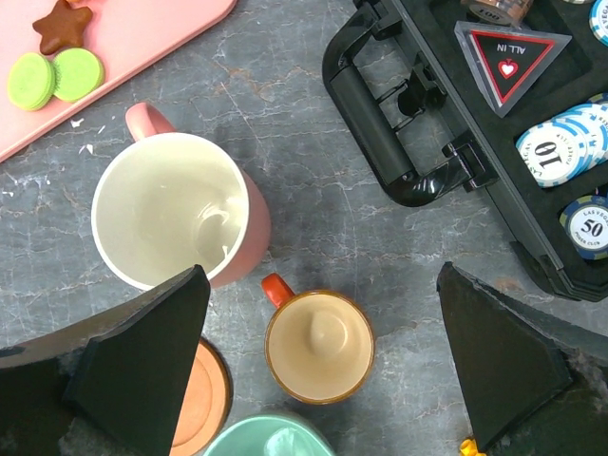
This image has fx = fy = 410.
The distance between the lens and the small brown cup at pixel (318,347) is 11.2 inches.
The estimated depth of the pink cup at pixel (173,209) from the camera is 10.8 inches.
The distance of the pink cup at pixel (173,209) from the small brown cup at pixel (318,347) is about 5.3 inches.
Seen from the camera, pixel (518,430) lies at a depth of 3.4 inches.
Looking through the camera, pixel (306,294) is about 9.6 inches away.
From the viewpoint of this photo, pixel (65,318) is 12.5 inches away.
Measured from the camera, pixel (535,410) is 3.1 inches away.
